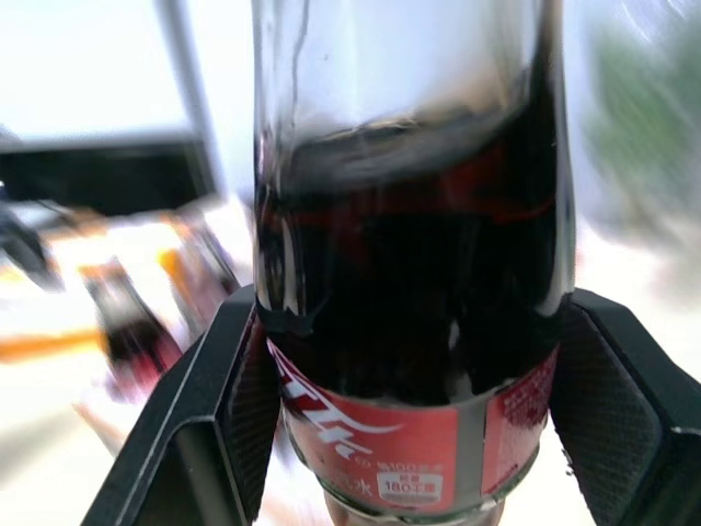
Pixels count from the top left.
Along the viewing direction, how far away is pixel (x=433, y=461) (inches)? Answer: Roughly 2.4 inches.
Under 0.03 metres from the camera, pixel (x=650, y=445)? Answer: No.
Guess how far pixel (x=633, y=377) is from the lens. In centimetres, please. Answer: Roughly 6.1 centimetres.
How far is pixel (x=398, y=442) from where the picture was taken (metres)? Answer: Roughly 0.061 metres.
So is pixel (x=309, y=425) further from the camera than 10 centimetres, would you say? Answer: No.
